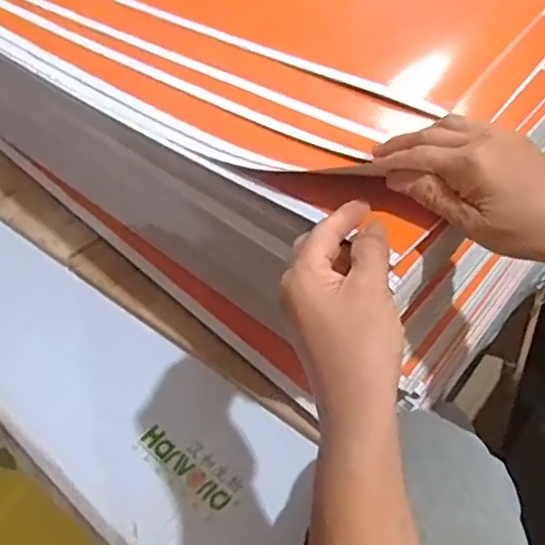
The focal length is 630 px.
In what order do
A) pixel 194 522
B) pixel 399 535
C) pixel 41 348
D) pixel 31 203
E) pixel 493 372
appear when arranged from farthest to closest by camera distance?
pixel 493 372
pixel 31 203
pixel 41 348
pixel 194 522
pixel 399 535

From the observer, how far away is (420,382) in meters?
0.493

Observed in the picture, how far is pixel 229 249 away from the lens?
0.507 meters

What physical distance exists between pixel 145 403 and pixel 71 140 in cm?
25.5

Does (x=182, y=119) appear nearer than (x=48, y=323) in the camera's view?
Yes

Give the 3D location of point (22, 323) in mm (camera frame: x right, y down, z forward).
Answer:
(-231, 43, 658)

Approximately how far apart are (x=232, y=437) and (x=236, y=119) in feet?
0.853

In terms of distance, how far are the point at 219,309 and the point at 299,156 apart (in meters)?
0.196

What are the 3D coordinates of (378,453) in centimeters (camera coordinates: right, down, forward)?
(5.5, 8.9, 32.4)

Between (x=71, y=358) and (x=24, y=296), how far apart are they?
9.7 centimetres

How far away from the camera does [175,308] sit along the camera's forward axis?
0.621 metres

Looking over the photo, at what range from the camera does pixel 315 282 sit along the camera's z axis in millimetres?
341

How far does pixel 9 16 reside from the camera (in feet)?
2.140

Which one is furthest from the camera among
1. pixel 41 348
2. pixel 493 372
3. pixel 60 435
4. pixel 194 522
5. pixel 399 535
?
pixel 493 372

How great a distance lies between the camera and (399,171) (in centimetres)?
37.9

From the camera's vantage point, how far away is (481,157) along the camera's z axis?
1.133 feet

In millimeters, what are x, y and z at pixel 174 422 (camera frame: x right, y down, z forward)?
(-77, 122, 567)

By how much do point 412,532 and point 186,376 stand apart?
0.977 ft

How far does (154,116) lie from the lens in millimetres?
520

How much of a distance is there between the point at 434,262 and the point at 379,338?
17.1 cm

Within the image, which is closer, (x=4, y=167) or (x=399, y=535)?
(x=399, y=535)

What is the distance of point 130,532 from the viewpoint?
0.516m
